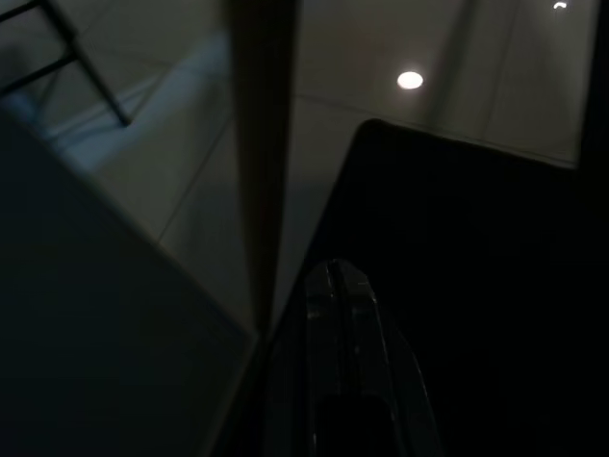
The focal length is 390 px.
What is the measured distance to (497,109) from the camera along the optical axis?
0.92 meters

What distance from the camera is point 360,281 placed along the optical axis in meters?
0.09

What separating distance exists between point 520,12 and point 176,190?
101.7cm

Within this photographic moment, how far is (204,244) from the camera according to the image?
85.2 cm

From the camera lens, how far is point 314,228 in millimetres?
835

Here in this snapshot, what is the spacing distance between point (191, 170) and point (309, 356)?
0.92 meters

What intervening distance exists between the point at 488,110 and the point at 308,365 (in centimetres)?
100.0

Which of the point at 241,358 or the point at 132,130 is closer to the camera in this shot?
the point at 241,358

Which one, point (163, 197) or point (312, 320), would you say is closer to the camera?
point (312, 320)

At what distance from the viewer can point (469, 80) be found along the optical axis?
96.5 cm

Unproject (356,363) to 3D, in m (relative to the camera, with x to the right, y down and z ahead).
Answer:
(0.009, 0.024, 0.071)

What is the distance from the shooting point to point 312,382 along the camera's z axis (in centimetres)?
6.9

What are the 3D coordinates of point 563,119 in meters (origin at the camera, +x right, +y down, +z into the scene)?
(0.590, -0.248, 0.891)

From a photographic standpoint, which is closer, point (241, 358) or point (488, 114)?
point (241, 358)

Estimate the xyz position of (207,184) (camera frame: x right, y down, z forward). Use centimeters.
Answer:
(-22.8, -10.3, 91.5)

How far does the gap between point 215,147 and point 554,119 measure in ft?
2.61

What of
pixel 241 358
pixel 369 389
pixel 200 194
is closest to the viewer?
pixel 369 389

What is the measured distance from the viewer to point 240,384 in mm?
637

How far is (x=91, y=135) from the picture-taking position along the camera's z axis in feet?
3.33

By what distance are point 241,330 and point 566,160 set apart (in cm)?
77.2

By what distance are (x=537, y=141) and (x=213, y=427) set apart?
2.859ft

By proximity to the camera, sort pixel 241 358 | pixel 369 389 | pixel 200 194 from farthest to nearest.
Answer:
pixel 200 194 → pixel 241 358 → pixel 369 389

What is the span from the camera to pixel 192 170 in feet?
3.06
